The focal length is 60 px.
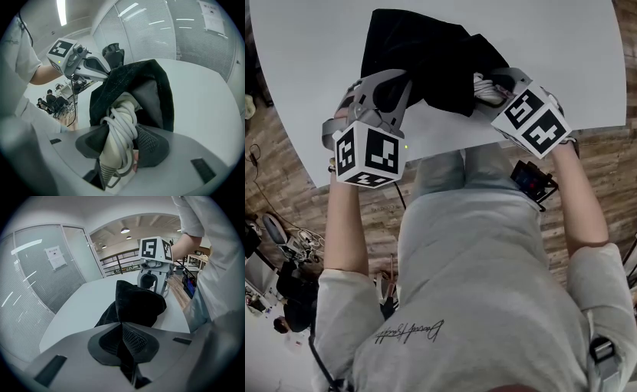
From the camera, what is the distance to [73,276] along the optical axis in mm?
1035

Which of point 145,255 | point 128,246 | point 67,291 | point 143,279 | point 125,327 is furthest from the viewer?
point 128,246

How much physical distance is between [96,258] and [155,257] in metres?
2.290

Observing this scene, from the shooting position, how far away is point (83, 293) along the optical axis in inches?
20.92

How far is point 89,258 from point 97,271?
569 millimetres

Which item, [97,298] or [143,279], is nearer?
[143,279]

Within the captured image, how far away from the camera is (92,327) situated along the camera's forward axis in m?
0.225

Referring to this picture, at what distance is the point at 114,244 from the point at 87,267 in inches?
150.83

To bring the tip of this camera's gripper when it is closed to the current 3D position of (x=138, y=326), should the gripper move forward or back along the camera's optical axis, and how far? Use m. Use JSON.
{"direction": "back", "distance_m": 0.028}

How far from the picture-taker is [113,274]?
2.554m

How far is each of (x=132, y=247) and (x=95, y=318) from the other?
516.9 cm

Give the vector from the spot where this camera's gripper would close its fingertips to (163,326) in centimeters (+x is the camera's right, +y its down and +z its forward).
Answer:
(13.9, 5.8, 4.9)

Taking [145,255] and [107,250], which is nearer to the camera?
[145,255]

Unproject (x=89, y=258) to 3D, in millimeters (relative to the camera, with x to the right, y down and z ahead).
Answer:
(-1011, -1139, 1546)

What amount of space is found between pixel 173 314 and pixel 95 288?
0.587m

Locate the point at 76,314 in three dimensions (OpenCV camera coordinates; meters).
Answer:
(-0.303, 0.139, 0.314)

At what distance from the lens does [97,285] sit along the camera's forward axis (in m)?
0.557

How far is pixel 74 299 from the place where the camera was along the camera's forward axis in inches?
19.67

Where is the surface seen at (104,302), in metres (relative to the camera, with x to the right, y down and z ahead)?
(-0.096, 0.048, 0.334)

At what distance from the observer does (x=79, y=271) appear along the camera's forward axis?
1197 mm

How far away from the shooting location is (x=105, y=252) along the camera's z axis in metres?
3.955

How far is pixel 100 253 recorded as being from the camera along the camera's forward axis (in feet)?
12.923

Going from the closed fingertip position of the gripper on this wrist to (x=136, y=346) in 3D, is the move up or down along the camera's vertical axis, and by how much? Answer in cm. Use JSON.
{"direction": "down", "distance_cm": 2.3}

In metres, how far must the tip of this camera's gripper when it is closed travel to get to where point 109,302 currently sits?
0.222

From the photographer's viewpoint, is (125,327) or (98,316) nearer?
(125,327)

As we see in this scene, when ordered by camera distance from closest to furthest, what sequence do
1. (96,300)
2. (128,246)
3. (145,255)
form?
1. (145,255)
2. (96,300)
3. (128,246)

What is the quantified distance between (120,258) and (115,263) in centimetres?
32.7
